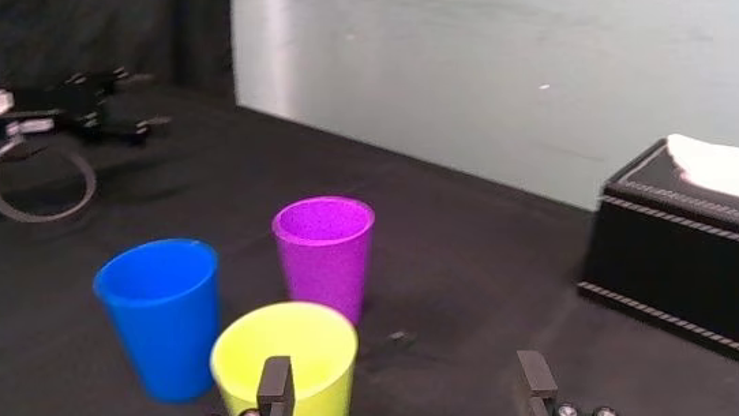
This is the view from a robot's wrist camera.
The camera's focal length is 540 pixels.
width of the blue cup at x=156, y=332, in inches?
2.1 inches.
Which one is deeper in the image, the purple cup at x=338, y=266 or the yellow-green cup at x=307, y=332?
The purple cup.
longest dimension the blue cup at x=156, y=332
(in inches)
3.6 inches.
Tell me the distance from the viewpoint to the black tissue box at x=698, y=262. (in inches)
13.5 inches.
